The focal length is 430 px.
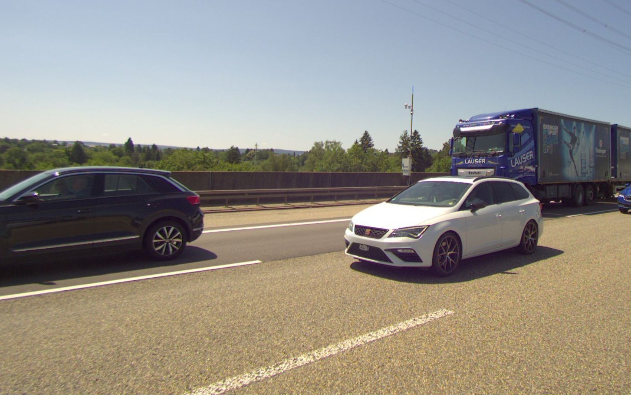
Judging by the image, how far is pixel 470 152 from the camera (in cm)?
1590

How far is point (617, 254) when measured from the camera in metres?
7.64

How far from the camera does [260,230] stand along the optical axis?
11.0m

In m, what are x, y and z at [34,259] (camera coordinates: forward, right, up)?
(6.37, -3.92, -0.82)

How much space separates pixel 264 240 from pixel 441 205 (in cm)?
437

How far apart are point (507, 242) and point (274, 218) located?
8091 millimetres

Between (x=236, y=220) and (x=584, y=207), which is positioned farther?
(x=584, y=207)

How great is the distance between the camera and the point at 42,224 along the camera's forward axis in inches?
252

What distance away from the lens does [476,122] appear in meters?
15.8

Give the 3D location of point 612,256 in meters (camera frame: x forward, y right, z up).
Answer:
(7.48, 5.35, -1.02)

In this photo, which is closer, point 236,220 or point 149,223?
point 149,223

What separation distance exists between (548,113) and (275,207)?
37.5 feet

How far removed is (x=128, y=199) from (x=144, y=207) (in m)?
0.28

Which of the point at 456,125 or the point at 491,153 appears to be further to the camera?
the point at 456,125

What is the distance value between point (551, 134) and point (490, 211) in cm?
1201

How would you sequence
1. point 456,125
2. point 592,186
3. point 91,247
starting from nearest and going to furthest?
1. point 91,247
2. point 456,125
3. point 592,186

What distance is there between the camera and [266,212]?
15781 mm

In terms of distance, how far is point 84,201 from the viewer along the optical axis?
264 inches

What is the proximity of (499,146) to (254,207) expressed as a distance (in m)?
9.34

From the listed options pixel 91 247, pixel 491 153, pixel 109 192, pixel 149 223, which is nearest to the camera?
pixel 91 247

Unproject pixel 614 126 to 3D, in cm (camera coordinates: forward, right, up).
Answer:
(2151, 1575, 356)

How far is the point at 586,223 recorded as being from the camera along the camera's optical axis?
1218 cm

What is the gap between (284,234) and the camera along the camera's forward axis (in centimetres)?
1021
